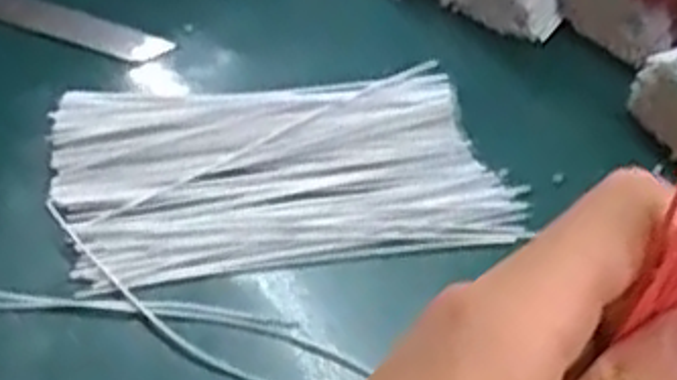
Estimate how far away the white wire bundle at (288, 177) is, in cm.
41.7
